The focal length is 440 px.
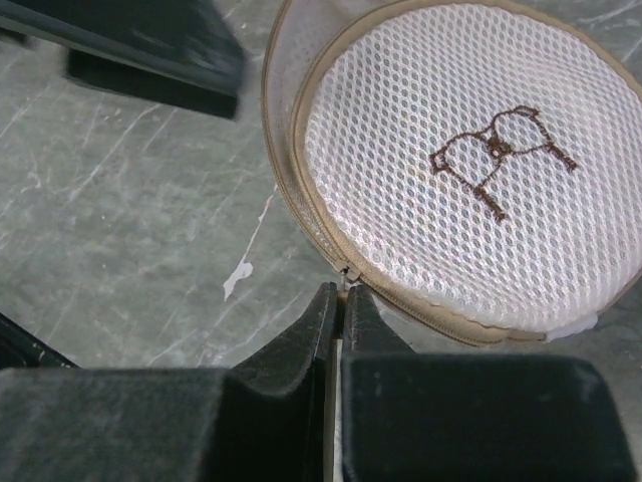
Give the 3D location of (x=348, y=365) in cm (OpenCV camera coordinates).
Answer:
(0.2, 1.0, 3.5)

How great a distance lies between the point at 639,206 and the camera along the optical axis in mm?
159

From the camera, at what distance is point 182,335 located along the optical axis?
0.345 m

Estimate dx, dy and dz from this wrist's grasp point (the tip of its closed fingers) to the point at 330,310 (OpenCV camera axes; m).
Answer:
(-0.007, 0.000, -0.036)

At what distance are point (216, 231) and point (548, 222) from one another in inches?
10.25

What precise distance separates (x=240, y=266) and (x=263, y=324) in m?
0.049

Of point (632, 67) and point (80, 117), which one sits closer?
point (632, 67)

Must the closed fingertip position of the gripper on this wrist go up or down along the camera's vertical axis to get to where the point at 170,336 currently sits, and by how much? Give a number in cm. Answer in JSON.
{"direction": "down", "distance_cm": 5.6}

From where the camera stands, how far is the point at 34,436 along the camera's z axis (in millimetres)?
32

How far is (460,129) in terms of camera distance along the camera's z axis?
0.553 feet

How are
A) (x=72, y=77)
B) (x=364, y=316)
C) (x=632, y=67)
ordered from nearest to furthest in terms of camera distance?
(x=364, y=316) < (x=72, y=77) < (x=632, y=67)

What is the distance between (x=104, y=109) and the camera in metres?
0.432

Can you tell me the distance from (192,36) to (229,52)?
0.011 m

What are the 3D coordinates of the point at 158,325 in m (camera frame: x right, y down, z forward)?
(-0.126, 0.067, 0.355)

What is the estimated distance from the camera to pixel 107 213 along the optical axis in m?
0.401

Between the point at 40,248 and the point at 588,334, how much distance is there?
0.453 metres

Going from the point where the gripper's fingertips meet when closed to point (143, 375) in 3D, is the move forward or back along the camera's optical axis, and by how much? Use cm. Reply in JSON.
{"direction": "back", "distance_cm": 11.4}

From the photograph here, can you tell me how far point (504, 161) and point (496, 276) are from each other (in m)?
0.047

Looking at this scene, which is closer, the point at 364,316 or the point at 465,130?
the point at 364,316

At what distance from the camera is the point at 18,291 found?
16.54 inches

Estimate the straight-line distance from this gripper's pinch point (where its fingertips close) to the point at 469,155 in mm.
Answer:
72

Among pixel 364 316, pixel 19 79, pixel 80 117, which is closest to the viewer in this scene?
pixel 364 316

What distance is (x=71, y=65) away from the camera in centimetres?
20.2

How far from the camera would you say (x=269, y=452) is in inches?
1.92

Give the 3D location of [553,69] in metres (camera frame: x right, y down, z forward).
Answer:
(0.100, -0.074, 0.178)

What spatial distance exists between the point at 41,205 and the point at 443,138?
1.342 feet

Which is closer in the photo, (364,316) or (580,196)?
(364,316)
